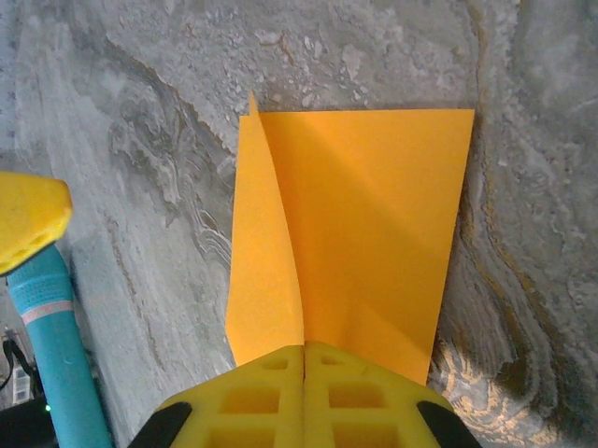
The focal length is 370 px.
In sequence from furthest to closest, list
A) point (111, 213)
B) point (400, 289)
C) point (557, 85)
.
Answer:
1. point (111, 213)
2. point (400, 289)
3. point (557, 85)

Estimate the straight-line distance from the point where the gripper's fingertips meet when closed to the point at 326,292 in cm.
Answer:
3.6

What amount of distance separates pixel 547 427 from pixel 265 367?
0.069 metres

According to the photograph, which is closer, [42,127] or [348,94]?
[348,94]

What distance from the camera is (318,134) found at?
0.409ft

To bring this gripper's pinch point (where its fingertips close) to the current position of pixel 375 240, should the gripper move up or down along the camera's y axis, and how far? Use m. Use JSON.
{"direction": "up", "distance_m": 0.031}

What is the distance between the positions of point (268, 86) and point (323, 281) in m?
0.078

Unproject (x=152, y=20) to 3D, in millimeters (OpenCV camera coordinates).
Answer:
(-82, -113, 200)

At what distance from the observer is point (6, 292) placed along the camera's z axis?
0.473m

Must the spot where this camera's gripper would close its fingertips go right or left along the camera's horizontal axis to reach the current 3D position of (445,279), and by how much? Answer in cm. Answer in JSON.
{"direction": "right", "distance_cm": 3.9}

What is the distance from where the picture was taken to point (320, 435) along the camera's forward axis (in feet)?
0.179

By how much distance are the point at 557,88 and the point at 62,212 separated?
0.188 metres

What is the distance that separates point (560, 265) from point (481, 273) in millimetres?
17

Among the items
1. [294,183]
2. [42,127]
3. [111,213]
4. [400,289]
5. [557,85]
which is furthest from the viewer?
[42,127]

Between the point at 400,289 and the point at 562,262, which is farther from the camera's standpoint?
the point at 400,289

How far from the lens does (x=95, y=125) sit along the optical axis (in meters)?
0.269

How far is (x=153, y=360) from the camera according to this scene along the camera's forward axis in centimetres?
23.0

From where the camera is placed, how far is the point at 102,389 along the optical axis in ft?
0.987

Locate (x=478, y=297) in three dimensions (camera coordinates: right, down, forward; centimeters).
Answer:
(4.6, 1.9, 9.4)

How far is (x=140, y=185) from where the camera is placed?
0.737ft

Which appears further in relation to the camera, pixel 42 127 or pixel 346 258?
pixel 42 127

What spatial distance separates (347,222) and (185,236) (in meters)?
0.106

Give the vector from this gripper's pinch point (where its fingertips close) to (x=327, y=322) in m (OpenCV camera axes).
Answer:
(0.008, -0.001, 0.033)

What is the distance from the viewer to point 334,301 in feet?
0.407

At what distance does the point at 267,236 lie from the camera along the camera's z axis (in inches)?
5.70

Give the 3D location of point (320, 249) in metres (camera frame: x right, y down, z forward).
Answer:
(0.007, 0.009, 0.127)

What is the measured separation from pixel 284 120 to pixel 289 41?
29 millimetres
